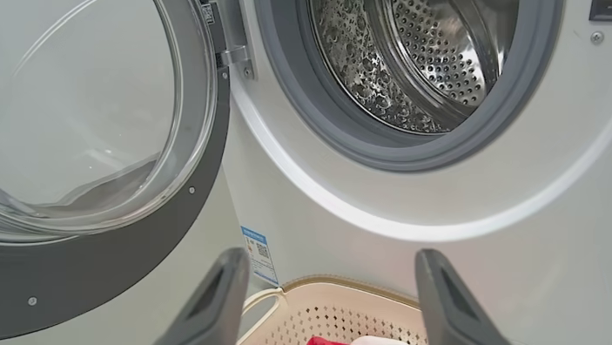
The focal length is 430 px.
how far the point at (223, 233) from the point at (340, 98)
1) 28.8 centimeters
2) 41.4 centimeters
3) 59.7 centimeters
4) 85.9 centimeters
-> 3
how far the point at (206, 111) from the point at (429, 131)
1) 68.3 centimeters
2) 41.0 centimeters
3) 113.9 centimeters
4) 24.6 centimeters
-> 4
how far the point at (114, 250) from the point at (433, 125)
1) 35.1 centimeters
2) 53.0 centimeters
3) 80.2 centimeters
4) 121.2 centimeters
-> 1
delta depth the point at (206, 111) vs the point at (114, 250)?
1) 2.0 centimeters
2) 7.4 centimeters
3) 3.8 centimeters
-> 2
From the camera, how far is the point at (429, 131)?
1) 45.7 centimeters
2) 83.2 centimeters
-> 1
